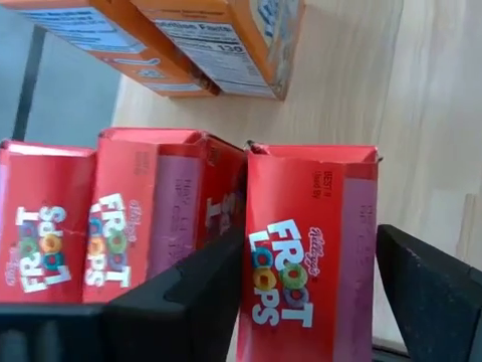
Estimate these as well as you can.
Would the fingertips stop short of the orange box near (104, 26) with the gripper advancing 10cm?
nope
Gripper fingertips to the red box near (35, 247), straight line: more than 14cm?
nope
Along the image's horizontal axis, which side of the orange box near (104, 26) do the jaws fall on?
right
